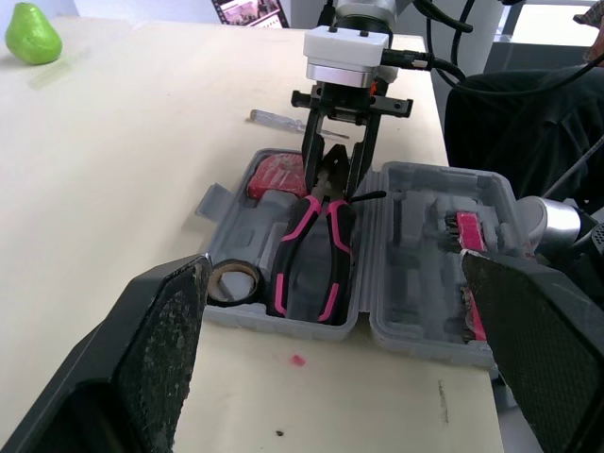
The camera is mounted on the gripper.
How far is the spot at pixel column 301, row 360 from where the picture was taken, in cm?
The spot at pixel column 301, row 360 appears at a camera distance of 23.6 centimetres.
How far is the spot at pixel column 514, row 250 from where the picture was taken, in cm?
The spot at pixel column 514, row 250 appears at a camera distance of 27.7 centimetres.
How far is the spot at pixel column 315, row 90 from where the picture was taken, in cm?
The spot at pixel column 315, row 90 appears at a camera distance of 29.2 centimetres.
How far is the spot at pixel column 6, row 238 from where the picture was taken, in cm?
The spot at pixel column 6, row 238 appears at a camera distance of 32.2 centimetres.
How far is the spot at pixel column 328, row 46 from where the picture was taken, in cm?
The spot at pixel column 328, row 46 appears at a camera distance of 22.2 centimetres.
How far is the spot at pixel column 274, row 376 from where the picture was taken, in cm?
The spot at pixel column 274, row 376 appears at a camera distance of 22.9 centimetres.
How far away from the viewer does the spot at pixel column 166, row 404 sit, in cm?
Along the camera's viewing axis, the spot at pixel column 166, row 404 is 7.0 centimetres out.
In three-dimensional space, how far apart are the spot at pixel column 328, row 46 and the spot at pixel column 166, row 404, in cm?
The actual distance between the spot at pixel column 328, row 46 and the spot at pixel column 166, row 404 is close to 21.3 centimetres.
